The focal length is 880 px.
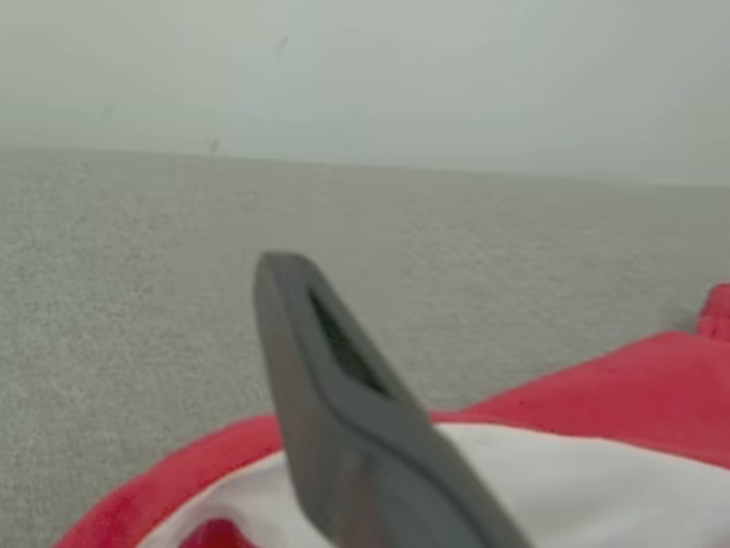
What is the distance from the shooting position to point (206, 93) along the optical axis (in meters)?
0.633

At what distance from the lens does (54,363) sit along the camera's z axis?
0.264 meters

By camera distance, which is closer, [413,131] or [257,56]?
[257,56]

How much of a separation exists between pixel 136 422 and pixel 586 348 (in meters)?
0.195

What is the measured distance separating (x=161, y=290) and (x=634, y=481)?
16.3 cm

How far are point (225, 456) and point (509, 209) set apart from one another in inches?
12.89

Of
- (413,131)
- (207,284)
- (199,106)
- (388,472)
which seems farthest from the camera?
(413,131)

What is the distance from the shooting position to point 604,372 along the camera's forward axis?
306 millimetres

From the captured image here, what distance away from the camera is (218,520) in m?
0.184

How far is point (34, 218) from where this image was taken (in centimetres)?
32.9

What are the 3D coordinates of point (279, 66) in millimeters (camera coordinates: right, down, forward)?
(-59, -152, 648)

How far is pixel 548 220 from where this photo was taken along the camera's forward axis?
49.0 centimetres

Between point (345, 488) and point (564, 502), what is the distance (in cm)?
13.1

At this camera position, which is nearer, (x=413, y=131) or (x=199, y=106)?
(x=199, y=106)

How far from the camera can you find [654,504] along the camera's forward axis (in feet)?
0.707

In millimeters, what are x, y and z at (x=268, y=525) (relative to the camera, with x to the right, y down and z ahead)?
(-19, 51, 183)

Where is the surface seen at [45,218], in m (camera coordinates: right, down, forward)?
(-0.122, -0.021, 0.331)

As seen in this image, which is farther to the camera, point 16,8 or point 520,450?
point 16,8

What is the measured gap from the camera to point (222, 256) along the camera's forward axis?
35.0 centimetres

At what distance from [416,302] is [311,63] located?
0.340 metres

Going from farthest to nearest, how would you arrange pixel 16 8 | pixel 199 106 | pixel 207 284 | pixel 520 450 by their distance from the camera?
pixel 199 106 → pixel 16 8 → pixel 207 284 → pixel 520 450

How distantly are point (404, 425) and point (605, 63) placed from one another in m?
0.758

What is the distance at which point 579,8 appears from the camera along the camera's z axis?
2.453ft
